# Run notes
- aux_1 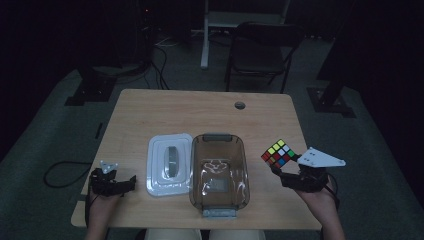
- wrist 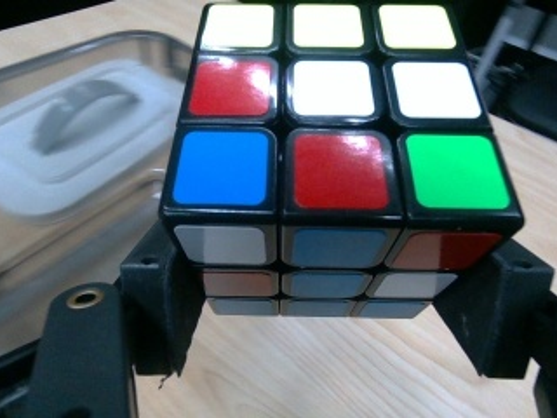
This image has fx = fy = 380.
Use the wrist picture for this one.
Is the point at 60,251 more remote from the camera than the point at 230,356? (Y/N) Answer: Y
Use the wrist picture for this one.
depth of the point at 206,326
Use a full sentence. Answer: The camera sees the point at 206,326 at a depth of 27.2 cm.
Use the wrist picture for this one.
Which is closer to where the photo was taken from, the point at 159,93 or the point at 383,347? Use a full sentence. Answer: Looking at the point at 159,93 and the point at 383,347, the camera sits closer to the point at 383,347.
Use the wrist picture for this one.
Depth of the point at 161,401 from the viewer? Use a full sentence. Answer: The range from the camera to the point at 161,401 is 23.7 cm.
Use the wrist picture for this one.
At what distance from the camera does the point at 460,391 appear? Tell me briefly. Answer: The point at 460,391 sits 25.8 cm from the camera.
